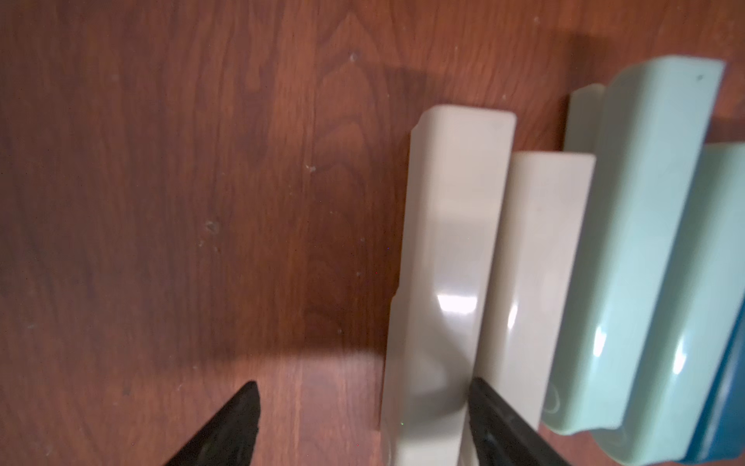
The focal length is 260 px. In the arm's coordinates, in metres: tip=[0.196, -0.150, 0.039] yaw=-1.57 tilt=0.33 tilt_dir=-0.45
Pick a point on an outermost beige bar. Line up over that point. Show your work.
Outermost beige bar: pixel (451, 242)
Spot straight below the gripper: (360, 342)
Gap right in the picture ≈ 0.024 m
Gap up in the picture ≈ 0.050 m
Picture right, in the arm's axes = (cos(yaw), sin(yaw)) = (cos(-1.57), sin(-1.57)) = (0.001, -1.000)
Picture up, in the arm's axes = (-sin(yaw), cos(yaw)) = (1.000, 0.001)
Move = gap right · picture right + gap up · picture up = 0.024 · (0.001, -1.000) + 0.050 · (1.000, 0.001) = (0.050, -0.024) m
Target = tip + move = (0.196, -0.150) + (0.050, -0.024) = (0.246, -0.174) m
Distance to move = √(0.050² + (-0.024)²) = 0.055 m
Already lined up (within 0.02 m)? 0.055 ≥ 0.02, so no
